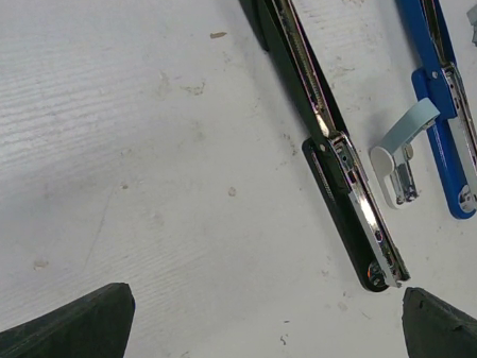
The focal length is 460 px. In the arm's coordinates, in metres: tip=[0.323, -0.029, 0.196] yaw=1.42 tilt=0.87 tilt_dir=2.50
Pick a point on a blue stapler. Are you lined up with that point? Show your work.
Blue stapler: at (464, 173)
Where the gripper would land, going straight down: (141, 230)
Error right in the picture ≈ 0.295 m
Error up in the picture ≈ 0.041 m
Picture right, in the arm's axes = (cos(yaw), sin(yaw)) = (cos(1.42), sin(1.42)) = (0.150, 0.989)
Picture up, in the arm's axes = (-sin(yaw), cos(yaw)) = (-0.989, 0.150)
Move = error right × picture right + error up × picture up = 0.295 × (0.150, 0.989) + 0.041 × (-0.989, 0.150) = (0.004, 0.298) m
New position = tip + move = (0.323, -0.029) + (0.004, 0.298) = (0.327, 0.269) m
Distance to move = √(0.004² + 0.298²) = 0.298 m
Lined up (within 0.02 m)? 0.298 ≥ 0.02, so no
